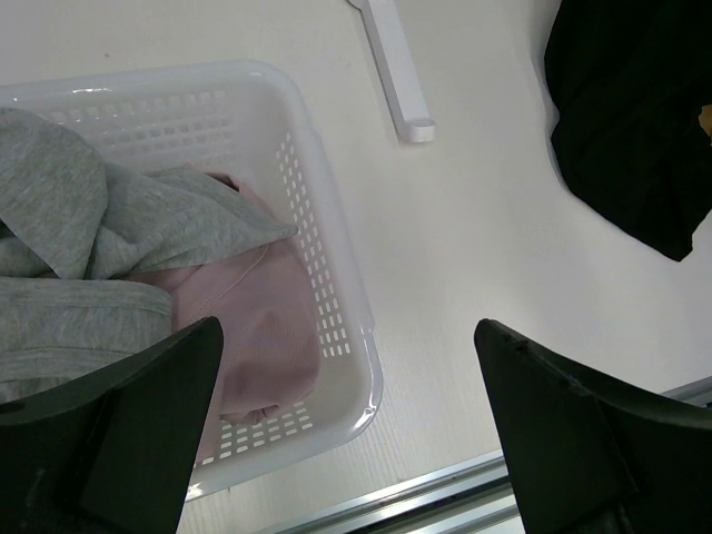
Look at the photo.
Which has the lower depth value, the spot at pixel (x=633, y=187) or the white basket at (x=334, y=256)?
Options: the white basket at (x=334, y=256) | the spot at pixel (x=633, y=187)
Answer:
the white basket at (x=334, y=256)
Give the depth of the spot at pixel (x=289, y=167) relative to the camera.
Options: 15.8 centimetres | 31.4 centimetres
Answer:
31.4 centimetres
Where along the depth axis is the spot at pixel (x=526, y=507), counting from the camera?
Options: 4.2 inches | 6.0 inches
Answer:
4.2 inches
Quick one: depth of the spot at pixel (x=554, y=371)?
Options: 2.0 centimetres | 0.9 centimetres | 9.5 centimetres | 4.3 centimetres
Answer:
9.5 centimetres
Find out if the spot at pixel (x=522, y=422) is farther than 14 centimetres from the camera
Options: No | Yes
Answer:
No
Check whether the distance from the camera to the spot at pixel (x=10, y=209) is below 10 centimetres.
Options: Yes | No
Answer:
No
